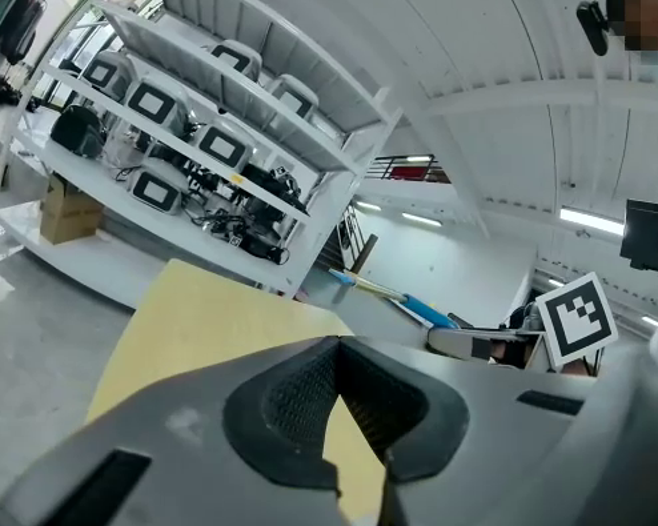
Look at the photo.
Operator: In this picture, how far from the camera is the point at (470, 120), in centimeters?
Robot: about 170.1 centimeters
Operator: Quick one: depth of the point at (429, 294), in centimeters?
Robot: about 442.8 centimeters
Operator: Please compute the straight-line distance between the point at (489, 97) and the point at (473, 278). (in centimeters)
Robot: about 348.4 centimeters
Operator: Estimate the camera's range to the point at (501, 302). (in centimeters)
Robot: about 310.3 centimeters
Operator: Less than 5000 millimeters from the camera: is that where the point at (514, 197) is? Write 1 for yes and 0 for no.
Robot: 1
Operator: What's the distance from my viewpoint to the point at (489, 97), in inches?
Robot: about 47.3 inches
